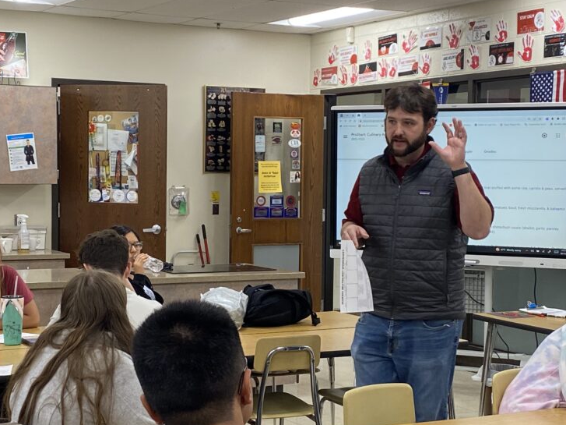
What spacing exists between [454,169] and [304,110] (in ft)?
18.5

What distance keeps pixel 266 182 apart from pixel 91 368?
6.17 meters

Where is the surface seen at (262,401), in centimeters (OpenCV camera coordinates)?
(-9, 86, 430)

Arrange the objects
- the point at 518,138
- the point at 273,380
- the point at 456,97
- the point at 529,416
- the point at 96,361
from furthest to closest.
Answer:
the point at 456,97 > the point at 518,138 > the point at 273,380 > the point at 529,416 > the point at 96,361

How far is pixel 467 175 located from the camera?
3.32 m

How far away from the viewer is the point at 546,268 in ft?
23.2

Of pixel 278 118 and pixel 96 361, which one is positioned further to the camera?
pixel 278 118

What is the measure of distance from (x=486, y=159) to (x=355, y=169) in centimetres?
93

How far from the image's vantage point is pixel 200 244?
908 cm

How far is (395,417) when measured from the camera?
3.20 m

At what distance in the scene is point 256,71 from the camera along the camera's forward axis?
9411mm

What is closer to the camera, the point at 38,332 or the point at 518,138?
the point at 38,332

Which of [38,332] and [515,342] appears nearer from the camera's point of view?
[38,332]

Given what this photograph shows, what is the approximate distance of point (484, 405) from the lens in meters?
4.92

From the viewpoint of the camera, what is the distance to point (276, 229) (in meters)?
8.84

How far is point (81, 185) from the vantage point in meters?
8.19

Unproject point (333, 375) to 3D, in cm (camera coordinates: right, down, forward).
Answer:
(29, 95, 552)

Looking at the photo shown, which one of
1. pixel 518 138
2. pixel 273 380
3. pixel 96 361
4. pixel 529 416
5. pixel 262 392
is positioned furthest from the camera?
pixel 518 138

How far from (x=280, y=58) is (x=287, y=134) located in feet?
3.51

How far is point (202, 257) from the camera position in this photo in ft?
29.8

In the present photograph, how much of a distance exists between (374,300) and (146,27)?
5.89m

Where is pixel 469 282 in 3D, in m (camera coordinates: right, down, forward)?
(1.51, 0.57, 7.77)

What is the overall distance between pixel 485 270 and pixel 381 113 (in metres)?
1.44
